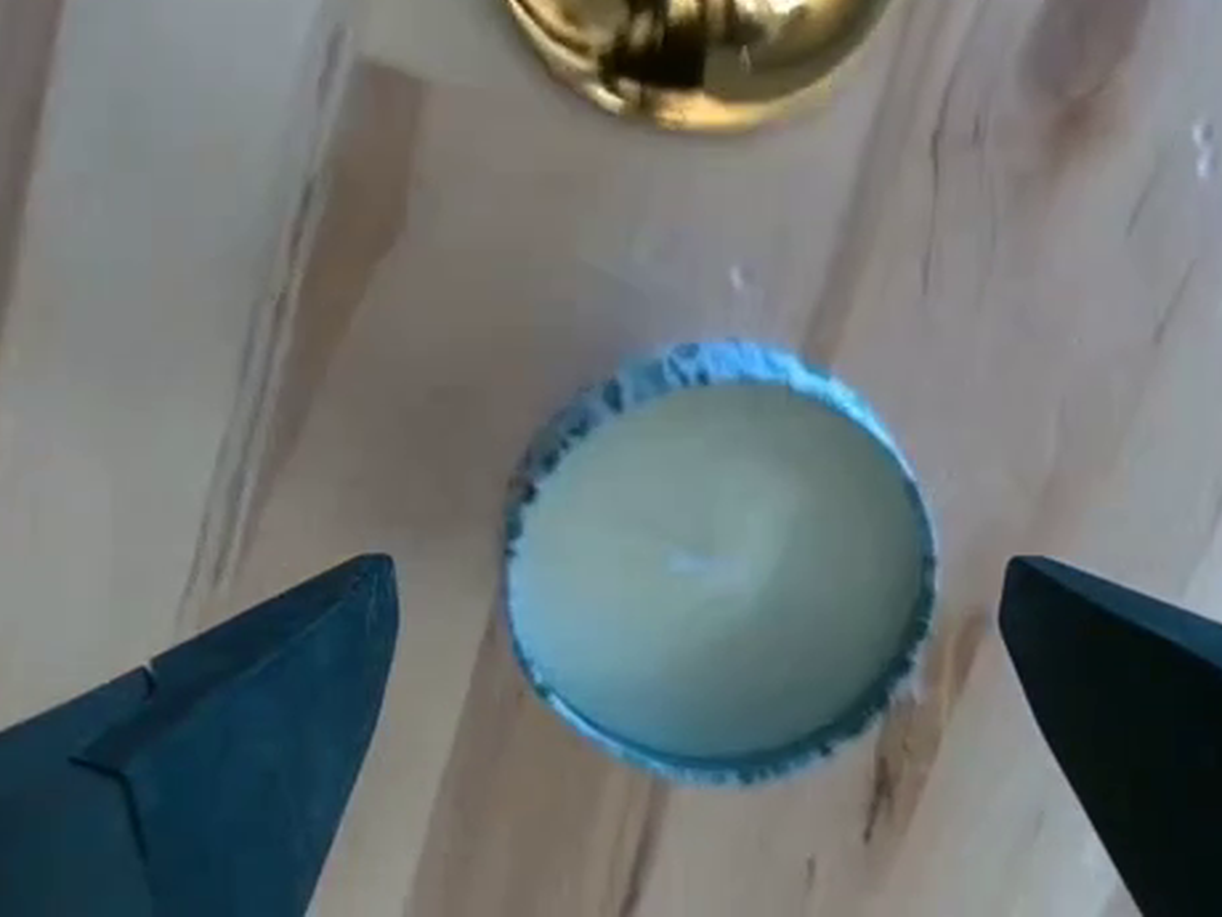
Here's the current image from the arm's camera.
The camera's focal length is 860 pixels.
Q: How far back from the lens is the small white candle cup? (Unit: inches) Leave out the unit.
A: 4.8
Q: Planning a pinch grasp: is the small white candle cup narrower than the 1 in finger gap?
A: no
